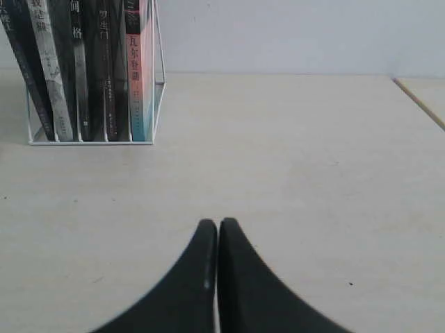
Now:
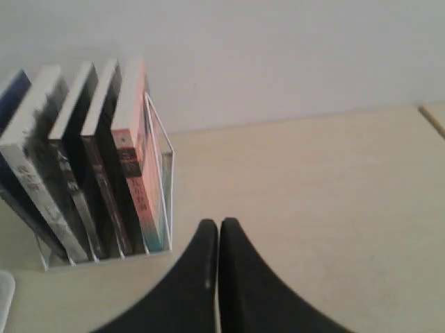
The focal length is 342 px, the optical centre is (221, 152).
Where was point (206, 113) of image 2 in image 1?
[200, 56]
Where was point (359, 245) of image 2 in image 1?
[328, 152]
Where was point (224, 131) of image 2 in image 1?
[215, 77]
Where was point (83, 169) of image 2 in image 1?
[88, 24]
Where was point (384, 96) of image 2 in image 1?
[362, 63]
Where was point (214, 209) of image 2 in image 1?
[198, 121]
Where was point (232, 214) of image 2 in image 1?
[215, 125]
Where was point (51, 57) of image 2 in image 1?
out of view
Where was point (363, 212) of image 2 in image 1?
[335, 133]
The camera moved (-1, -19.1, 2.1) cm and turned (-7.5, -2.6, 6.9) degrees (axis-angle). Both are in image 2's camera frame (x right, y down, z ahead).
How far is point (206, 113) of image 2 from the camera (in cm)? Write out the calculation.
In image 1: (200, 56)
Lens distortion: small
With the camera's turn undone = (200, 56) rotated by (7.5, 2.6, -6.9) degrees = (200, 8)
Shift in y = 8 - 113 = -105 px
Pixels from centre = 8 - 152 = -144 px
Depth = (focal length * move down - pixels from centre * move ahead) / shift = (342 * (-19.1) - (-144) * 2.1) / (-105) = (-6532.2 - (-302.4)) / (-105) = -6229.8 / (-105) = 59.3 cm
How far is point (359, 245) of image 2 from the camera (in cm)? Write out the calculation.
In image 1: (328, 152)
Lens distortion: small
With the camera's turn undone = (328, 152) rotated by (7.5, 2.6, -6.9) degrees = (343, 92)
Shift in y = 92 - 245 = -153 px
Pixels from centre = 92 - 152 = -60 px
Depth = (focal length * move down - pixels from centre * move ahead) / shift = (342 * (-19.1) - (-60) * 2.1) / (-153) = (-6532.2 - (-126)) / (-153) = -6406.2 / (-153) = 41.9 cm
